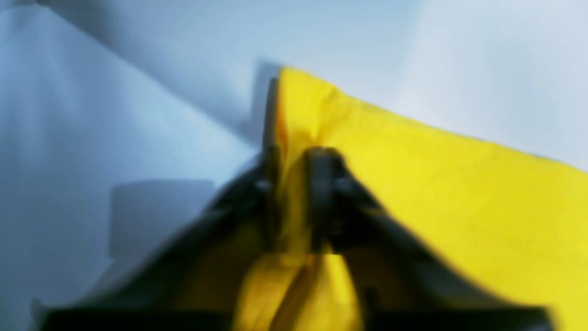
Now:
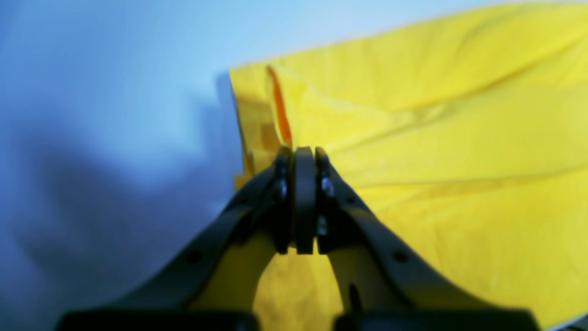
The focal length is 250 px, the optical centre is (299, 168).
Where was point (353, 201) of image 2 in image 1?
on the gripper
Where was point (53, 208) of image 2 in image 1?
out of view
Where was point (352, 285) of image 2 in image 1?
on the gripper
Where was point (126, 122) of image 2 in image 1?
out of view
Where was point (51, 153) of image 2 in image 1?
out of view
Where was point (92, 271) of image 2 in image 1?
out of view
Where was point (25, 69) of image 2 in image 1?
out of view
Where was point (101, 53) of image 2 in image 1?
out of view
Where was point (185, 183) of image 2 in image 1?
out of view
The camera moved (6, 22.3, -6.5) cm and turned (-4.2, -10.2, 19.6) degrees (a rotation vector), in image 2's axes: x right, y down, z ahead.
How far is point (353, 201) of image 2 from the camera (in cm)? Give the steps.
In image 1: it moves with the camera, so can't triangulate
Estimated depth ≈ 8.8 cm
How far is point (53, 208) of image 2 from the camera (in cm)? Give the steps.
In image 1: out of view, so can't triangulate
Estimated depth ≈ 23.2 cm
